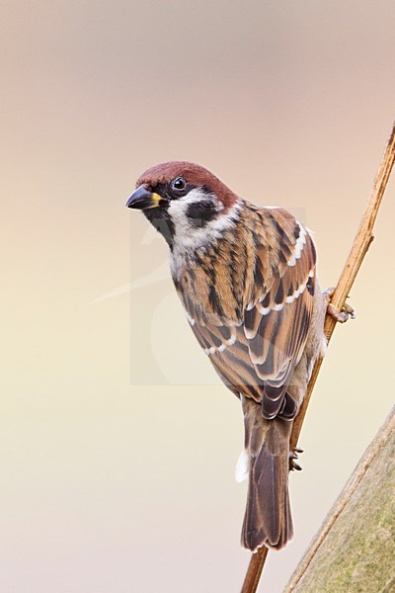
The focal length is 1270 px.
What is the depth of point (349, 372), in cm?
40.0
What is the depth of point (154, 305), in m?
0.35
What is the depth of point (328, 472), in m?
0.41
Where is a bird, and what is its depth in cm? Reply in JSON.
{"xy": [245, 318], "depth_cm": 41.5}
